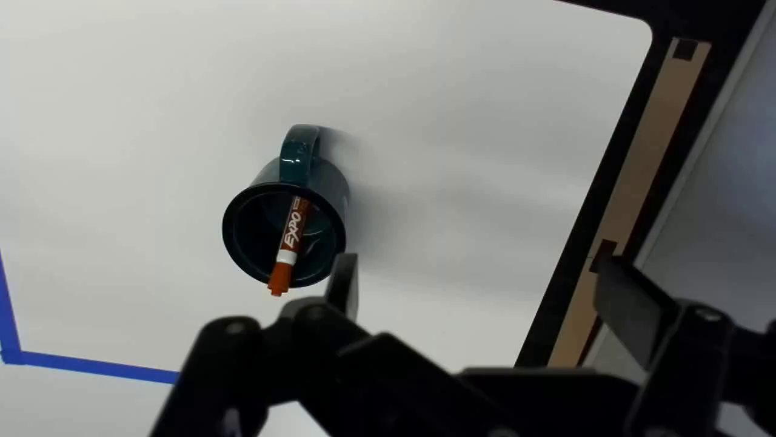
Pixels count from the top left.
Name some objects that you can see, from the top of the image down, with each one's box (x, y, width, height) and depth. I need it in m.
dark green mug: [222, 124, 128, 164], 0.419 m
orange marker: [268, 196, 42, 100], 0.384 m

